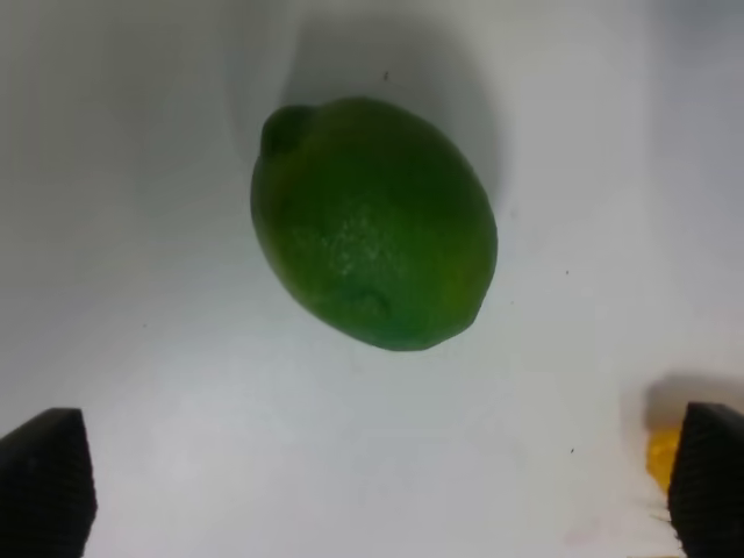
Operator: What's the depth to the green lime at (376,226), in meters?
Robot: 0.161 meters.
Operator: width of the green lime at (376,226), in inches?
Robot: 2.6 inches.
